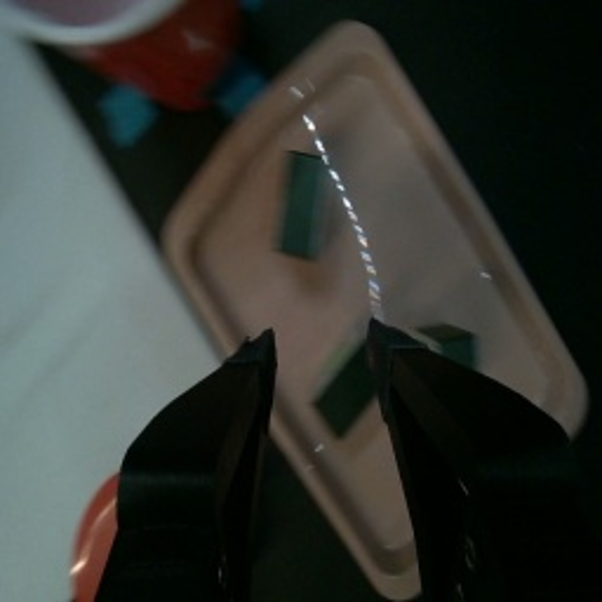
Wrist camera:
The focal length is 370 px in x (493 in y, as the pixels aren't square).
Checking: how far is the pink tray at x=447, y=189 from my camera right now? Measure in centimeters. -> 20.8 centimeters
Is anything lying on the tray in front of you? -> Yes, green blocks.
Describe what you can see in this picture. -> Your two dark gripper fingers reach over a pinkish-tan tray holding dark green blocks, with a white surface to the left and red objects near the left side, all dimly lit and a bit blurry.
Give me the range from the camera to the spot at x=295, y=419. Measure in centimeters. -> 21.4 centimeters
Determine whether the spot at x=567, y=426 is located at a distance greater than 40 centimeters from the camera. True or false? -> False
